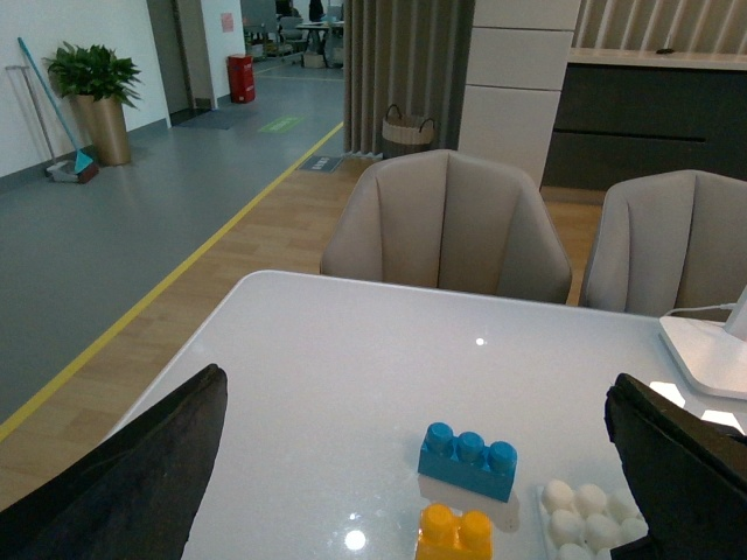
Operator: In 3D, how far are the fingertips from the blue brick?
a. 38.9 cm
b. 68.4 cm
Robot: a
